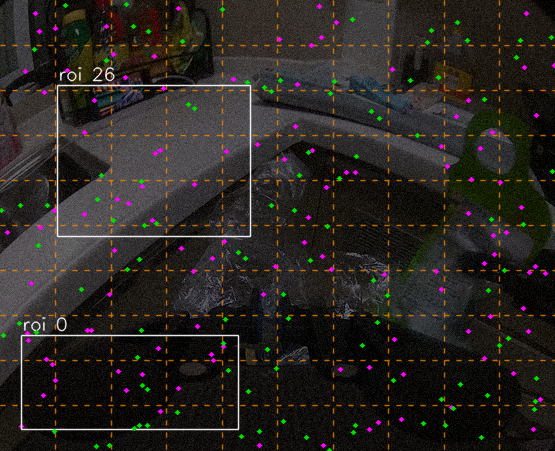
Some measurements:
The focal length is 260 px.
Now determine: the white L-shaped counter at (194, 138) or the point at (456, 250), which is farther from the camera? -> I think the white L-shaped counter at (194, 138).
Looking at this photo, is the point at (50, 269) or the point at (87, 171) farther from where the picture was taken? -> The point at (87, 171) is more distant.
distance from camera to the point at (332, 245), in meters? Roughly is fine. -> 0.50 m from the camera.
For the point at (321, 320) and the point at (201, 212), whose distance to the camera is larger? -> That would be the point at (201, 212).
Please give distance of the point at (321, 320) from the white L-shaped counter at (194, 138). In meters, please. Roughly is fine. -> 0.29 m
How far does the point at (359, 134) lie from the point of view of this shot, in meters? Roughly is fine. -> 0.32 m.
